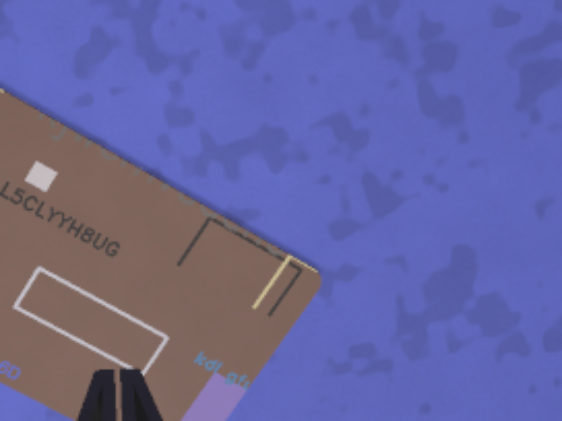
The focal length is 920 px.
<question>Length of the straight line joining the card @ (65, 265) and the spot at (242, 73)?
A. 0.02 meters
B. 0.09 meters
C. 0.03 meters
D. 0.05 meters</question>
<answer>D</answer>
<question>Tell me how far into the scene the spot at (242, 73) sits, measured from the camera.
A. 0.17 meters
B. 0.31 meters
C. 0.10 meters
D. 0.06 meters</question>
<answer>A</answer>
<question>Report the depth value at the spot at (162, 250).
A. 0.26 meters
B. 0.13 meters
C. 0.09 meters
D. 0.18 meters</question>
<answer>D</answer>
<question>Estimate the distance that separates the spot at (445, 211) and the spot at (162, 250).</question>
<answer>0.06 meters.</answer>
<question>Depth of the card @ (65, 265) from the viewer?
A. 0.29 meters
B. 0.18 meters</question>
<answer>B</answer>
